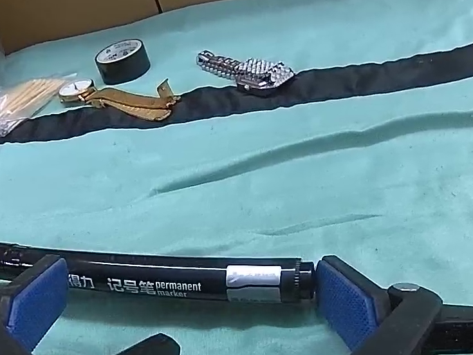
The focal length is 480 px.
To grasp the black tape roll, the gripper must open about 4 centimetres.
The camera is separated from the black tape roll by 34 centimetres.
